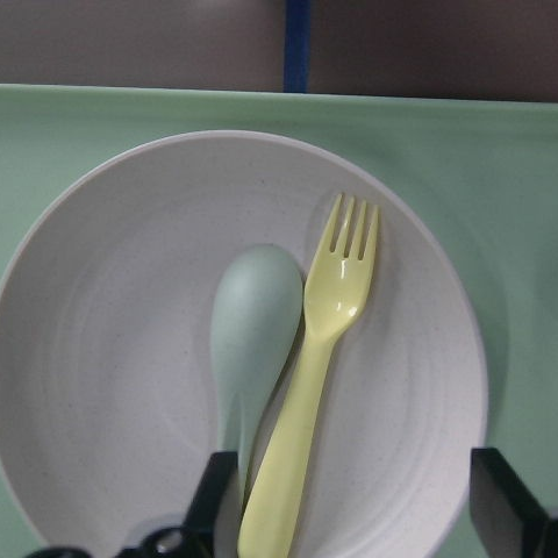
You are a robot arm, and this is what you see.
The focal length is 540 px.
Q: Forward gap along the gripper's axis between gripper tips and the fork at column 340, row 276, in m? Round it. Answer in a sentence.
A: Counting only the direction the gripper points, the fork at column 340, row 276 is ahead of the jaw tips by 0.06 m.
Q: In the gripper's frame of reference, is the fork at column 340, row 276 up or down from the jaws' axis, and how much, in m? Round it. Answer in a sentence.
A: The up/down offset of the fork at column 340, row 276 from the tool axis, in the gripper's own frame, is 0.05 m up.
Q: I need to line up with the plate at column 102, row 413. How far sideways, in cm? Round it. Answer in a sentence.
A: The off-center distance of the plate at column 102, row 413 from the gripper centerline is 10 cm left.
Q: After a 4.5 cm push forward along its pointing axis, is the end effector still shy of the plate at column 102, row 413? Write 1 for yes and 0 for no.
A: 1
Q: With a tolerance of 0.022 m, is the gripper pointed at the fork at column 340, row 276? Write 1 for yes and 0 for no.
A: 0
